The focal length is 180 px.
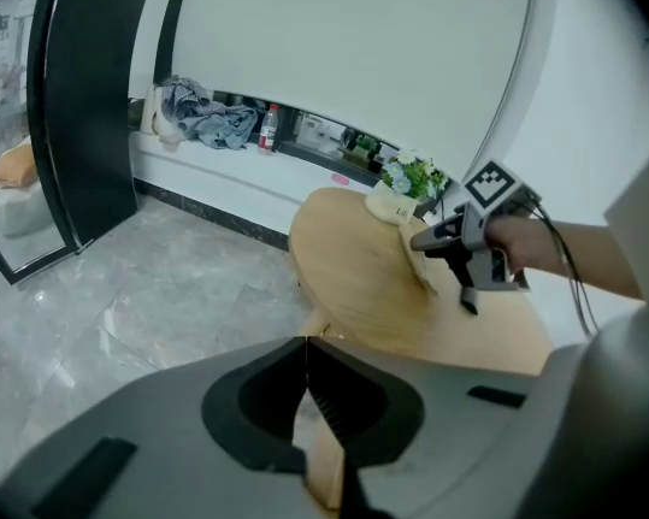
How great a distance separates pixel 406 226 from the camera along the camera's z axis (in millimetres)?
440

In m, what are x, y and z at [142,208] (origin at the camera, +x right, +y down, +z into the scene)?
(-0.986, -0.261, 0.687)

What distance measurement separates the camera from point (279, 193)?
0.707 meters

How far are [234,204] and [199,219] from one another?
0.251 m

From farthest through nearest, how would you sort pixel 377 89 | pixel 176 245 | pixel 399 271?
pixel 176 245 → pixel 377 89 → pixel 399 271

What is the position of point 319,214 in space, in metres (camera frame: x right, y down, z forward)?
(-0.008, -0.083, 0.331)

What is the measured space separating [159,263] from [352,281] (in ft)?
2.502

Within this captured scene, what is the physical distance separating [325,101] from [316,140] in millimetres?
387

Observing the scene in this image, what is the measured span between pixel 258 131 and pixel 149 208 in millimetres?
745

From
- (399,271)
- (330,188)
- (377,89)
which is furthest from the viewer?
(377,89)

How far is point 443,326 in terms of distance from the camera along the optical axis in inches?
9.23

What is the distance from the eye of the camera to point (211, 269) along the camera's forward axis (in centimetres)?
65.2

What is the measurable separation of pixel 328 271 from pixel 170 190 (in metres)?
1.035

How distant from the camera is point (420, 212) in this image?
2.710 feet

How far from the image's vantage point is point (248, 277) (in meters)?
0.701

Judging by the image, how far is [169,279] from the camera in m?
0.538

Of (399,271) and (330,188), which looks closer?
(399,271)

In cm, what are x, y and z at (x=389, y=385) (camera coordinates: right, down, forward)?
(2.3, 4.3, 5.5)

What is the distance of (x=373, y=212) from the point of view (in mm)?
426

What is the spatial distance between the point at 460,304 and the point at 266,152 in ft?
2.843

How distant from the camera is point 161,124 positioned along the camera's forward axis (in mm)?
458

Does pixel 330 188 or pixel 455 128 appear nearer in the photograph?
pixel 330 188

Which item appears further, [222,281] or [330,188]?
[222,281]
